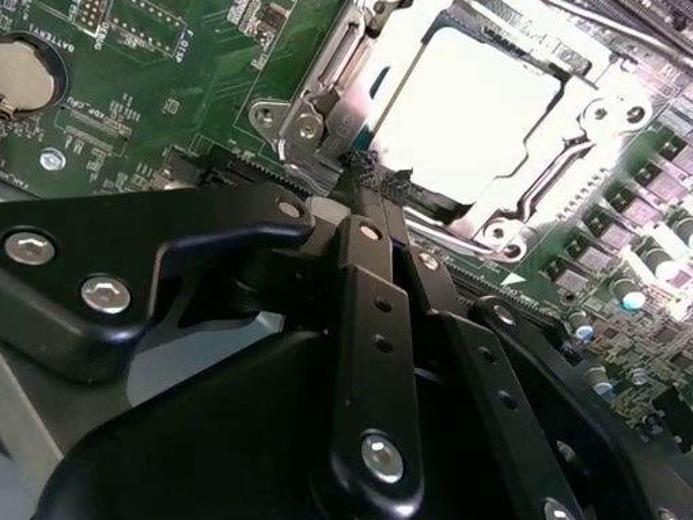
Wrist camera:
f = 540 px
Q: Is the spot at (212, 246) or is the spot at (472, 40) the farther one from the camera?
A: spot at (472, 40)
Q: I'm trying to tell which is farther from the camera, the spot at (197, 443) or the spot at (462, 16).
A: spot at (462, 16)
Q: Checking: how far is the spot at (353, 185) from my camera right now, in millimetres?
A: 147
Q: From the camera, how far is the spot at (220, 88), in millimetres?
A: 153
